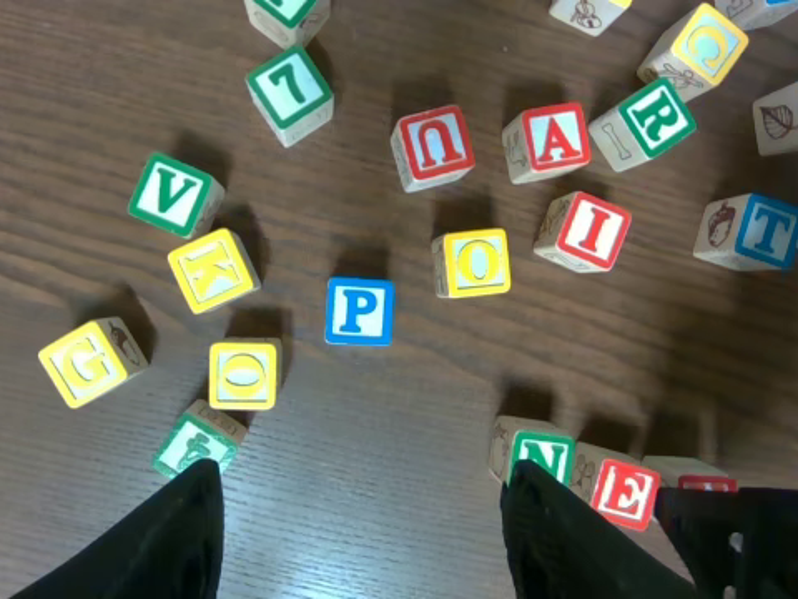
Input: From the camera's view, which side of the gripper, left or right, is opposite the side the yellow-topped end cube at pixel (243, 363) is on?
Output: Right.
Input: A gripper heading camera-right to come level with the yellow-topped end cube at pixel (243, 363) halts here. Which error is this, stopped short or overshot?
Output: Overshot.
